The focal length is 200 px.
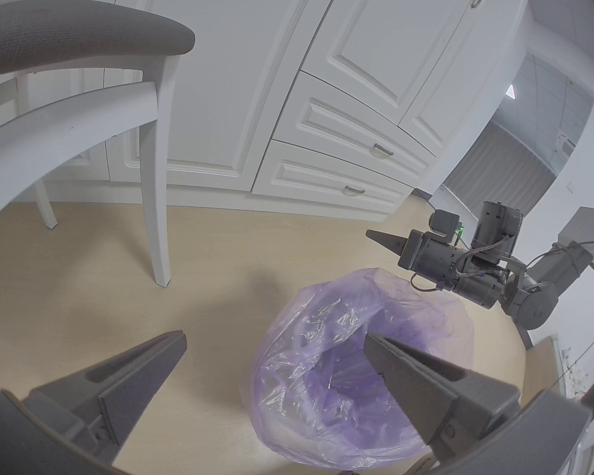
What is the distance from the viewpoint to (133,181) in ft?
1.313

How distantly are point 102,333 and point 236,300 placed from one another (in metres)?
0.293

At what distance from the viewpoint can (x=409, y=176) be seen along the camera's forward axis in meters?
0.825

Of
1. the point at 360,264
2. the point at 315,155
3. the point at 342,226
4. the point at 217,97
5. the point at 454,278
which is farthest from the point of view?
the point at 342,226

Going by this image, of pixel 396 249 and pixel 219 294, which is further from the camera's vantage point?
pixel 219 294

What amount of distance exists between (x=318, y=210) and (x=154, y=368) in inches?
30.33

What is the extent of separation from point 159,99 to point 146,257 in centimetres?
38.2

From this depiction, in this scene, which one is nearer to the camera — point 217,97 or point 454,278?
point 454,278

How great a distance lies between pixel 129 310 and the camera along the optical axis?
298mm

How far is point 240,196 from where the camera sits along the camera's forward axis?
59.7cm

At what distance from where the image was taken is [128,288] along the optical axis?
323mm

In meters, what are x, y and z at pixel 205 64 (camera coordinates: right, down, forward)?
(-0.172, -0.346, 0.287)

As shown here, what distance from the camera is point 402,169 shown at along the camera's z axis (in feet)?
2.533

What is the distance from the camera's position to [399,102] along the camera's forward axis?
1.683ft

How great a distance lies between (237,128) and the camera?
0.425 metres

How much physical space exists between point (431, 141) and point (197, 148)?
2.860 ft

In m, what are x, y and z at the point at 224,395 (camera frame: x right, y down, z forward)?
(-0.125, 0.291, 0.285)

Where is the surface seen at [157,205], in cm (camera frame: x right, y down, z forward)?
(-18.9, -4.4, 22.9)

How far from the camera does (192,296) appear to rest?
38.8 cm

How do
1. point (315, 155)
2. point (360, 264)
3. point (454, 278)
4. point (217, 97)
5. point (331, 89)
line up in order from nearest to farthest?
point (454, 278), point (217, 97), point (331, 89), point (315, 155), point (360, 264)

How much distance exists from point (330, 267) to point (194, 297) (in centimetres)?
42.7

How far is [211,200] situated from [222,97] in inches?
11.95

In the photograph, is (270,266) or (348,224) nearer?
(270,266)
